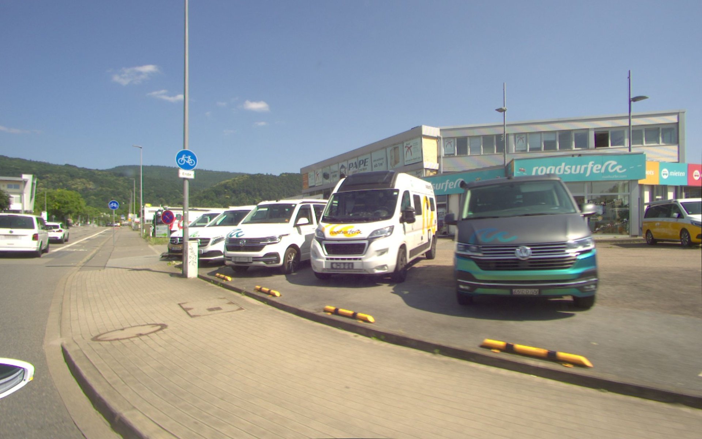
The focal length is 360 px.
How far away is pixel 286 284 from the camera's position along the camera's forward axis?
796cm

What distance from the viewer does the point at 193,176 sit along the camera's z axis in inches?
419

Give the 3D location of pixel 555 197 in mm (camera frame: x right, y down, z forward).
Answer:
(3601, -479, 6325)

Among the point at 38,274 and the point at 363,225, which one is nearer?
the point at 363,225

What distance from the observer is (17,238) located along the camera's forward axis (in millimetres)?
15809

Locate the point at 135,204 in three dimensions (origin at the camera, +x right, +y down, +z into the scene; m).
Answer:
(-39.62, -3.79, 66.01)

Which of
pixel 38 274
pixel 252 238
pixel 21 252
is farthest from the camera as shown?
pixel 21 252

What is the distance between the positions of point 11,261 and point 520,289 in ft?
61.1

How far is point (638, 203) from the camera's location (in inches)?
752

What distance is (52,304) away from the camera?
7.01 metres

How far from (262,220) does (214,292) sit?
8.38 feet

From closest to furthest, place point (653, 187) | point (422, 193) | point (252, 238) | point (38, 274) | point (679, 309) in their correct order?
point (679, 309) → point (252, 238) → point (422, 193) → point (38, 274) → point (653, 187)

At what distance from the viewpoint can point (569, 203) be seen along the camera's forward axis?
540 cm

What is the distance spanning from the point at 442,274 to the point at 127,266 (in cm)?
1058

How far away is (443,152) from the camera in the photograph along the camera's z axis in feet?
126

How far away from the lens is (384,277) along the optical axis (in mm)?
8449

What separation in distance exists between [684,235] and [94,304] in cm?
1939

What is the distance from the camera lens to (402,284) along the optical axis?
300 inches

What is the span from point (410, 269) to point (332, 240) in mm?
2879

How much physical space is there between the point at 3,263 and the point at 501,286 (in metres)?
17.7

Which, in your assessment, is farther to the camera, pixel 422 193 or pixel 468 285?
pixel 422 193

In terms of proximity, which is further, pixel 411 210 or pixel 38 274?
pixel 38 274

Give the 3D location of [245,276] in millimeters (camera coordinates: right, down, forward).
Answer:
(-2740, 1236, 9288)
